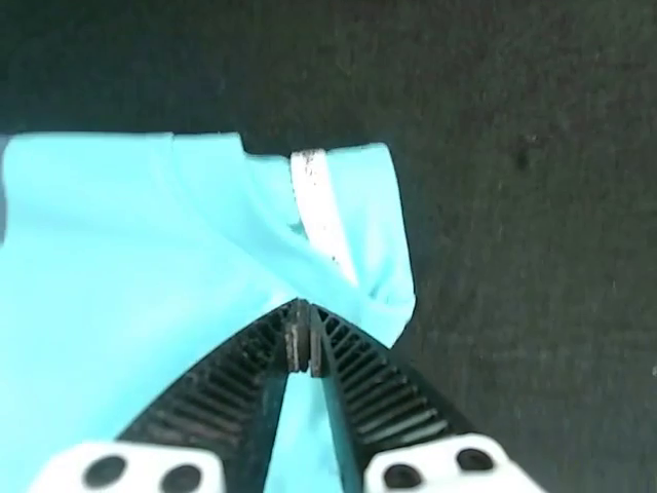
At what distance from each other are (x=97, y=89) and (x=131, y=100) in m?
0.012

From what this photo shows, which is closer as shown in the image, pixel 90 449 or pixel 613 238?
pixel 90 449

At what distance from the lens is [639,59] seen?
0.486 ft

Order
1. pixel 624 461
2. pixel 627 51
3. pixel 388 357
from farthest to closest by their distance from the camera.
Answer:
1. pixel 624 461
2. pixel 627 51
3. pixel 388 357

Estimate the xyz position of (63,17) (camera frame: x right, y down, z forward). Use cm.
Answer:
(-8.1, -6.9, 14.5)

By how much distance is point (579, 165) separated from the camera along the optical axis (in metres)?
0.157

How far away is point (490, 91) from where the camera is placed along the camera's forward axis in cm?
15.0

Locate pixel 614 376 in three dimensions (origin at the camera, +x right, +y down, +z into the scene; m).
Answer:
(0.111, 0.052, 0.179)

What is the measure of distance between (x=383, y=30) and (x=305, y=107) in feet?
0.110

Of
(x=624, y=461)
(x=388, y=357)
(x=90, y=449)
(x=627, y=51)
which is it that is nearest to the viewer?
(x=90, y=449)

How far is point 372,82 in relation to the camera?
0.491 ft

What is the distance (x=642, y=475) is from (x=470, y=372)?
0.092m

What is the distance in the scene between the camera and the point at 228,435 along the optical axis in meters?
0.084

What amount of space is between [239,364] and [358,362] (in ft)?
0.087

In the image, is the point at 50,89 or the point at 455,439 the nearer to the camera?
the point at 455,439

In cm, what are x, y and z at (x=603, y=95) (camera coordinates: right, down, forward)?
(9.0, -4.7, 15.1)

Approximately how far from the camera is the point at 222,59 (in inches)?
5.80

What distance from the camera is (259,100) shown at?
151 mm

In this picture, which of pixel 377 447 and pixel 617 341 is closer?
pixel 377 447

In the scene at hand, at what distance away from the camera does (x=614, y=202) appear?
0.525 feet

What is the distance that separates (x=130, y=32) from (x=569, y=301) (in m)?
0.174

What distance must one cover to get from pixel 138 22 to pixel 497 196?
0.129 metres

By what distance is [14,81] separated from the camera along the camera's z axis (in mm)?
152
